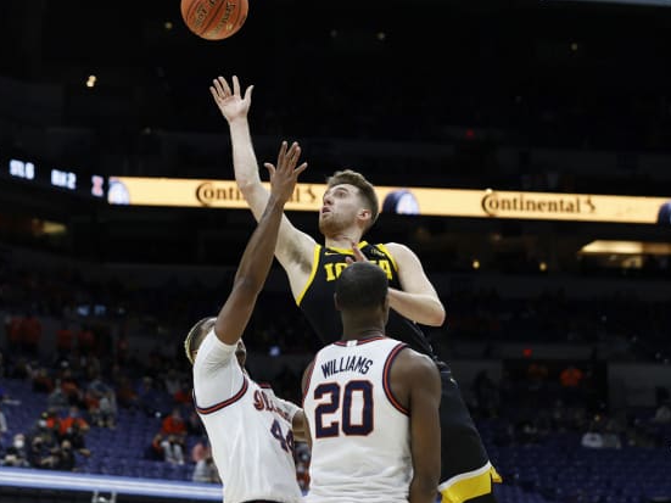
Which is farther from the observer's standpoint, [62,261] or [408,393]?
[62,261]

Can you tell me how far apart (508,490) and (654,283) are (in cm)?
1312

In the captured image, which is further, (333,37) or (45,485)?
(333,37)

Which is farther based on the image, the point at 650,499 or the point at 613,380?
the point at 613,380

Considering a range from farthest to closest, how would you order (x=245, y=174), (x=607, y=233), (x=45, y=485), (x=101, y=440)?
(x=607, y=233), (x=101, y=440), (x=45, y=485), (x=245, y=174)

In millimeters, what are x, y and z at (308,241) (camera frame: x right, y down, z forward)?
(-123, -45, 5745)

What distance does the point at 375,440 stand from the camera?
4.45 metres

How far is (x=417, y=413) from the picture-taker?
445 centimetres

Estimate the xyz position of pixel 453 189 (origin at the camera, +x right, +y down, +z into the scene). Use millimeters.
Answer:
(2810, -1478, 29768)

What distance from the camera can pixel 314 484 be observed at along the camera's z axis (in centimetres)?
463

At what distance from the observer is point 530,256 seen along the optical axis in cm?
3502

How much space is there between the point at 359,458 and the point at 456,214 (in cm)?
2527

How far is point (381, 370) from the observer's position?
176 inches

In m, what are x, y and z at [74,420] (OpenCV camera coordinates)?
(-4.13, 2.68, 19.73)

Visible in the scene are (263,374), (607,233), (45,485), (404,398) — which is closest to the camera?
(404,398)

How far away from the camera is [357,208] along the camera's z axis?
564cm

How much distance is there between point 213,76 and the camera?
3518 cm

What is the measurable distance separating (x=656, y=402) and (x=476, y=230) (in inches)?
264

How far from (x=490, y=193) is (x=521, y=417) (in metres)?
5.43

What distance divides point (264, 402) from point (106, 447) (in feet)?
50.0

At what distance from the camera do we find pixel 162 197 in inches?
1111

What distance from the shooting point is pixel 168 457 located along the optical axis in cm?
1991

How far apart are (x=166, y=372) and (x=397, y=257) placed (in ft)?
69.7
